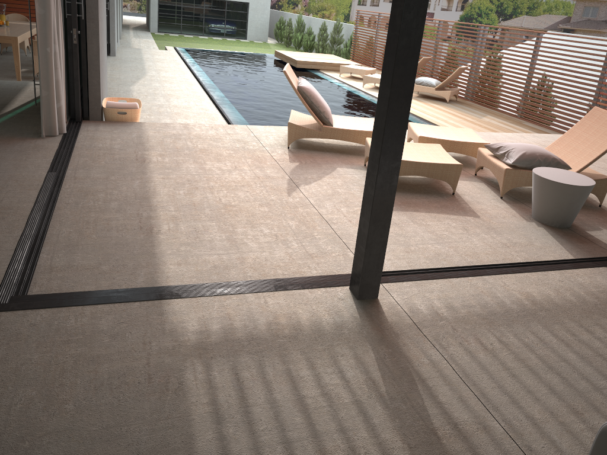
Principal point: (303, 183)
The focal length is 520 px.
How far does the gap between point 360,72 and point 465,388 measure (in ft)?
40.3

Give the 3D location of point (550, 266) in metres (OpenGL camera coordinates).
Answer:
(1.65, -0.55, -3.49)

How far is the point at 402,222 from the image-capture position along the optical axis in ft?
13.2

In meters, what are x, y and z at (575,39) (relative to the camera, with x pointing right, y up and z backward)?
(10.32, 5.47, -19.85)

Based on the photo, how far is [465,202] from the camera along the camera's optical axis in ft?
15.1

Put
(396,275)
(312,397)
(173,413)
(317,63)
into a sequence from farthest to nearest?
(317,63) > (396,275) > (312,397) > (173,413)

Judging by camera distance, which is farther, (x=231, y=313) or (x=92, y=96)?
(x=92, y=96)

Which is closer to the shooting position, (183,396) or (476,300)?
(183,396)

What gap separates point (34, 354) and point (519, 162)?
4075mm

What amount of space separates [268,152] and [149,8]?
92.4 ft

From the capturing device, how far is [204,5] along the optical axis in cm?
2987

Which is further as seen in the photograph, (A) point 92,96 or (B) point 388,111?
(A) point 92,96

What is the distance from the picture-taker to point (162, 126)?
601 cm

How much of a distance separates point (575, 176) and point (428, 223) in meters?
1.33

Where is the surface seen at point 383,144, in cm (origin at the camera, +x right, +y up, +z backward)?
(39, 19, -256)

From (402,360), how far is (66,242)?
2080mm

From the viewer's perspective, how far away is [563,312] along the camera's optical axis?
295cm

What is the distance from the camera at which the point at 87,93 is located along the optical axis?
19.1ft

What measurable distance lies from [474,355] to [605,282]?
143cm

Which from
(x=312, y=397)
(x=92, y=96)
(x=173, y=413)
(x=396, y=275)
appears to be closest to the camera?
(x=173, y=413)

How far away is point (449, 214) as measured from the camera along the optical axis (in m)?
4.27

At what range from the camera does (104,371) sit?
6.97ft

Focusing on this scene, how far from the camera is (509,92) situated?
1105 centimetres
